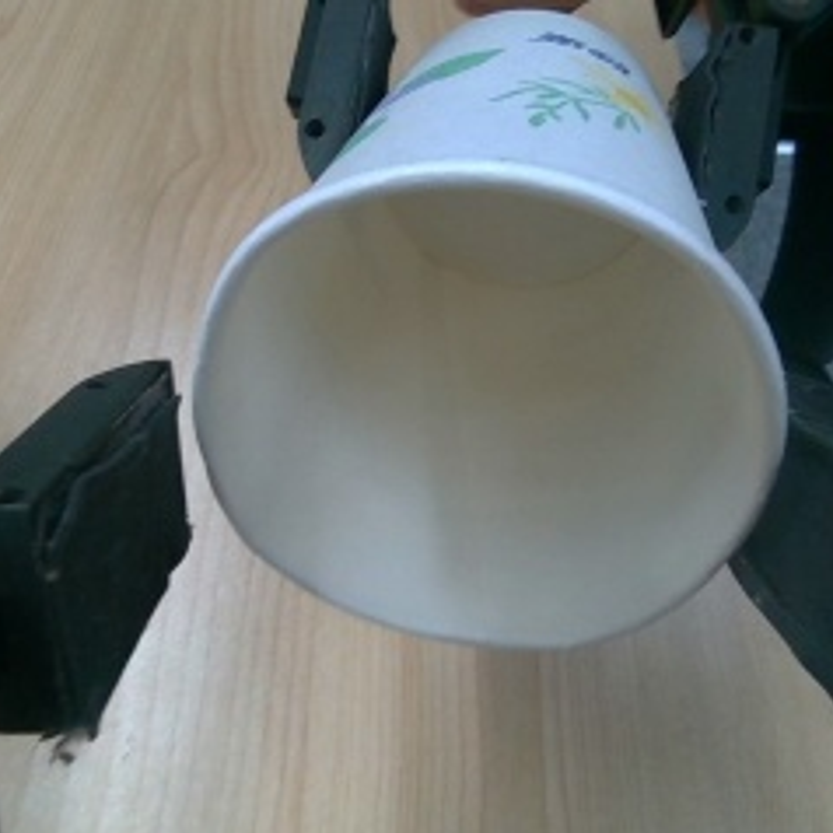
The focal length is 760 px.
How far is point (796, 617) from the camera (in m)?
0.086
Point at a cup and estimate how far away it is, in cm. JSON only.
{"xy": [484, 421], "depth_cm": 12.9}
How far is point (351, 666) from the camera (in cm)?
22.1
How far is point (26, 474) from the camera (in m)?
0.074
